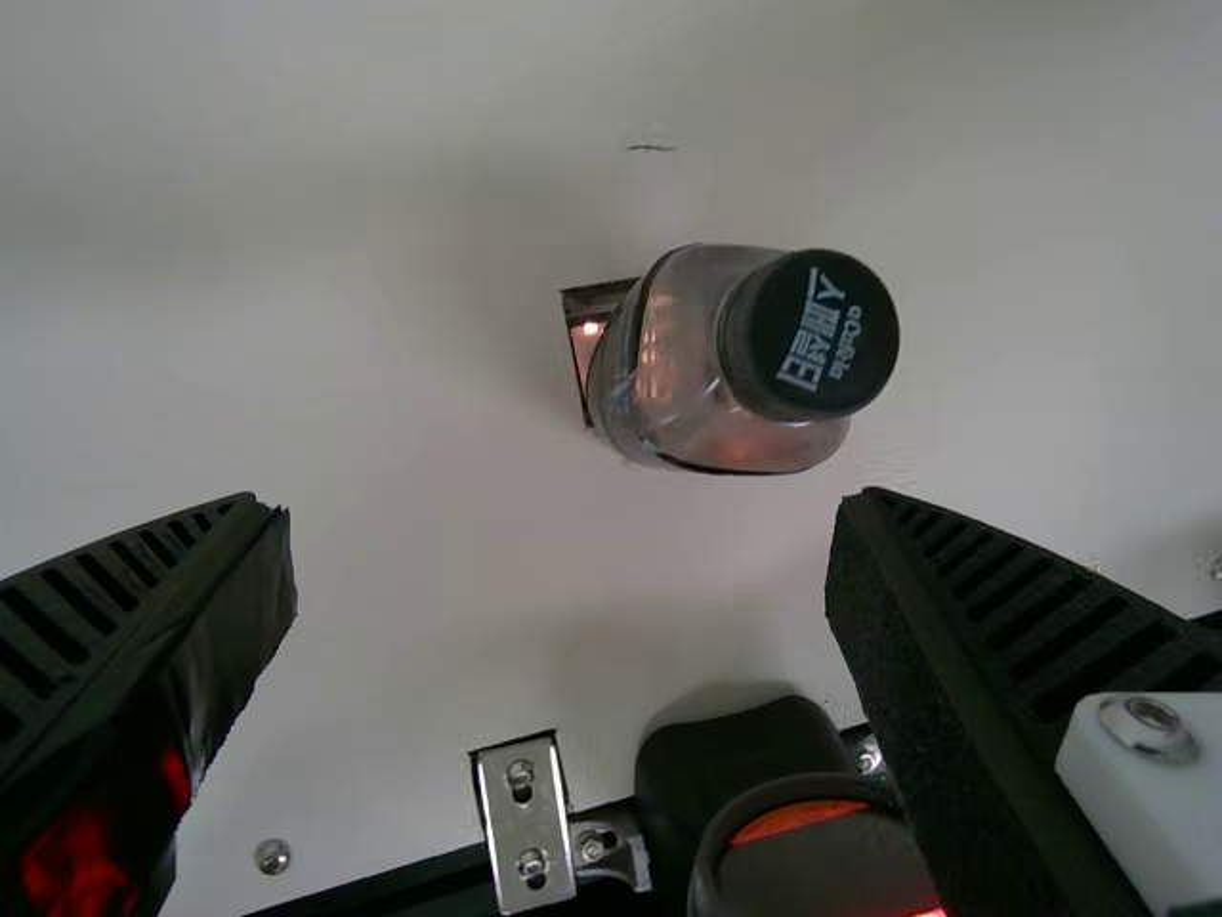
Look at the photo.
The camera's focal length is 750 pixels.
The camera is 32.2 cm above the table.
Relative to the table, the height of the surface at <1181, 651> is 26.0 cm.
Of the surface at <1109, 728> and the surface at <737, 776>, the surface at <737, 776> is lower.
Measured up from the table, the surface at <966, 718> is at 25.7 cm.
